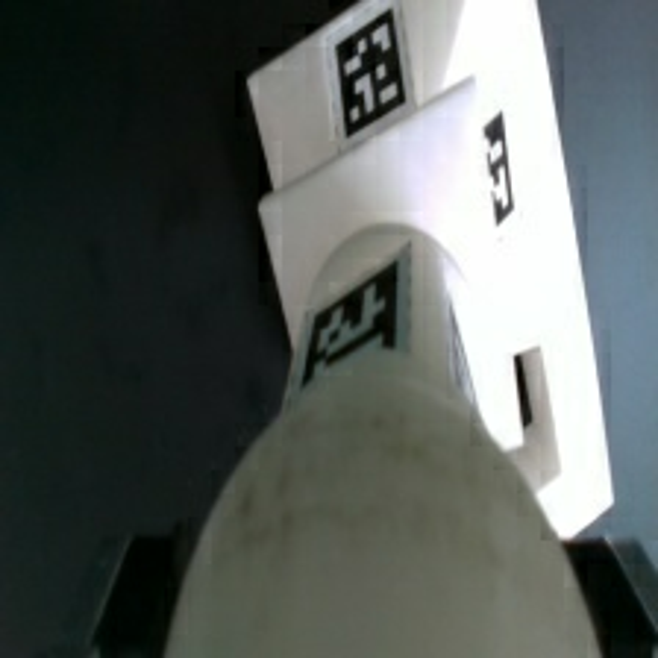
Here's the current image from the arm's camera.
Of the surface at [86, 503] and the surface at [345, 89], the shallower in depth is the surface at [345, 89].
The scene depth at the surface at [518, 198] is eighteen centimetres.
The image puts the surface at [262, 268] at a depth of twenty-one centimetres.
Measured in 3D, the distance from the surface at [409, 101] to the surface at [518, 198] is five centimetres.
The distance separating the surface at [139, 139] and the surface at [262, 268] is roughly six centimetres.
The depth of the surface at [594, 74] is twenty centimetres.
